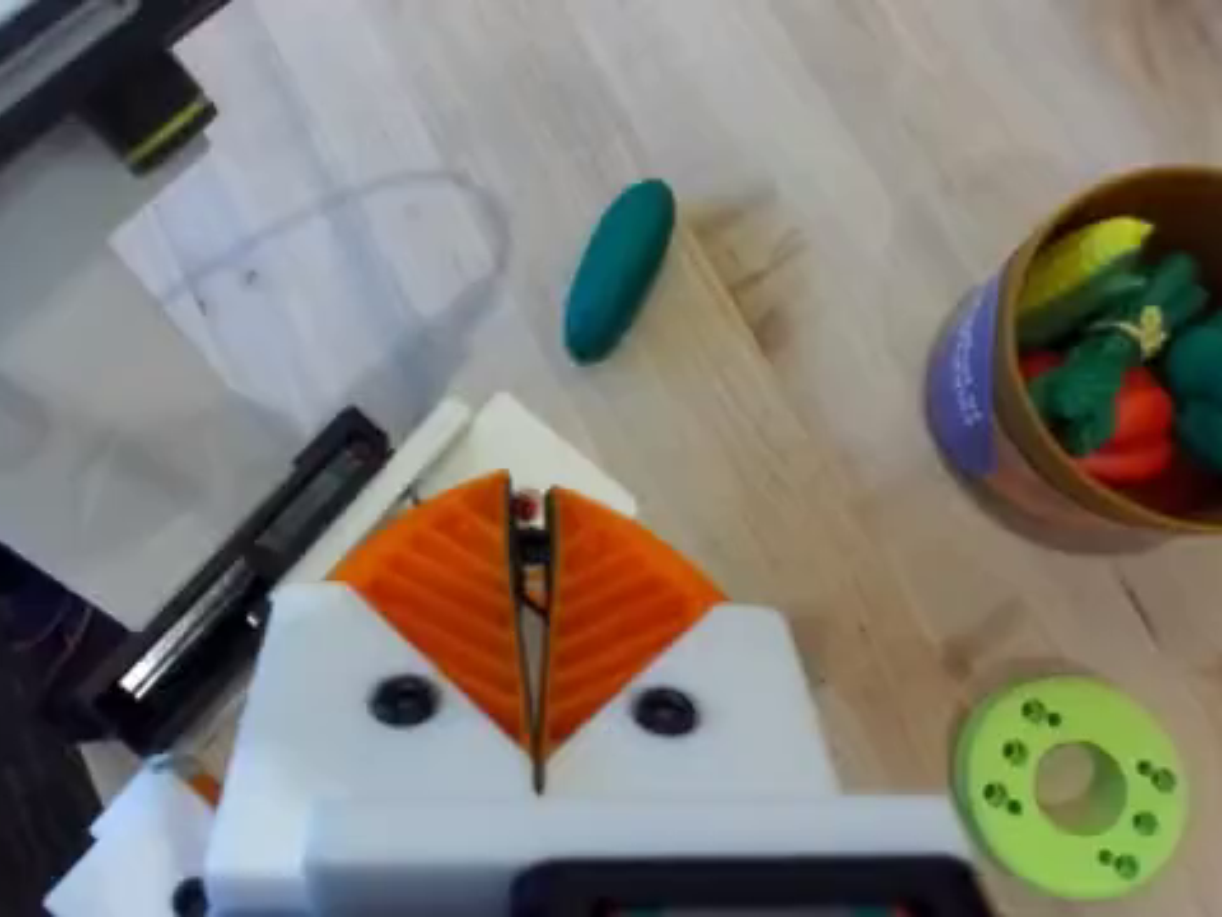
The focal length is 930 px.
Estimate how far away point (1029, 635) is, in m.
0.412
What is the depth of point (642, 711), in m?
0.130
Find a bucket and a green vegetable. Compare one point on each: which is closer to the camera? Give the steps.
Bucket: pixel (1121, 360), depth ~ 35.2 cm
Green vegetable: pixel (617, 266), depth ~ 41.4 cm
Depths: 35.2 < 41.4
Closer: bucket
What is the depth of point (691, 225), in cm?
44.7
